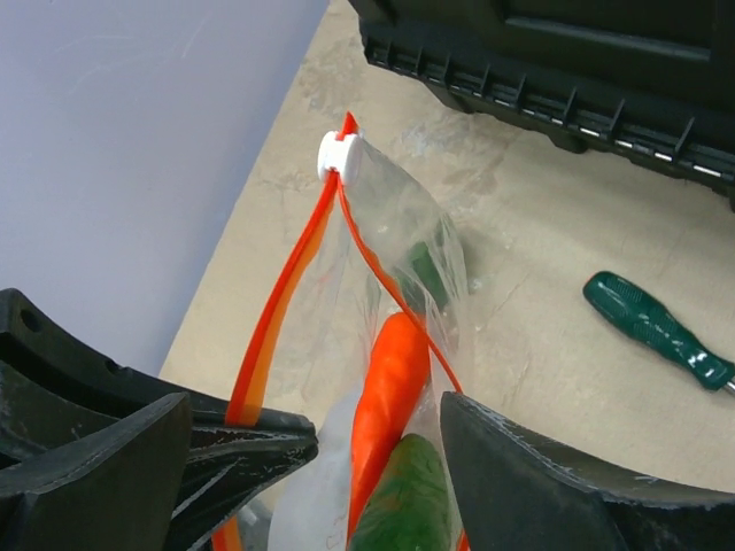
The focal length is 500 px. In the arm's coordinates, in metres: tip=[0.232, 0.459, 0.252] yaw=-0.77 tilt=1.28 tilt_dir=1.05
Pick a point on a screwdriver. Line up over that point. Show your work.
Screwdriver: at (619, 299)
Spot straight below the gripper: (310, 404)
Error right in the picture ≈ 0.064 m
Error up in the picture ≈ 0.085 m
Picture right, in the arm's axes = (cos(yaw), sin(yaw)) = (cos(-0.77), sin(-0.77)) = (0.718, -0.696)
Picture up, in the arm's axes = (-sin(yaw), cos(yaw)) = (0.696, 0.718)
Move = error right × picture right + error up × picture up = 0.064 × (0.718, -0.696) + 0.085 × (0.696, 0.718) = (0.105, 0.016) m
Goal = tip + move = (0.232, 0.459) + (0.105, 0.016) = (0.337, 0.475) m
Length of the move = √(0.105² + 0.016²) = 0.106 m
Already lined up (within 0.02 m)? 0.106 ≥ 0.02, so no
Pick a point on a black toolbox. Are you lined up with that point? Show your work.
Black toolbox: at (652, 80)
Spot straight below the gripper: (310, 404)
Error right in the picture ≈ 0.110 m
Error up in the picture ≈ 0.135 m
Picture right, in the arm's axes = (cos(yaw), sin(yaw)) = (cos(-0.77), sin(-0.77)) = (0.718, -0.696)
Picture up, in the arm's axes = (-sin(yaw), cos(yaw)) = (0.696, 0.718)
Move = error right × picture right + error up × picture up = 0.110 × (0.718, -0.696) + 0.135 × (0.696, 0.718) = (0.173, 0.020) m
Goal = tip + move = (0.232, 0.459) + (0.173, 0.020) = (0.405, 0.479) m
Length of the move = √(0.173² + 0.020²) = 0.174 m
Lined up (within 0.02 m)? 0.174 ≥ 0.02, so no
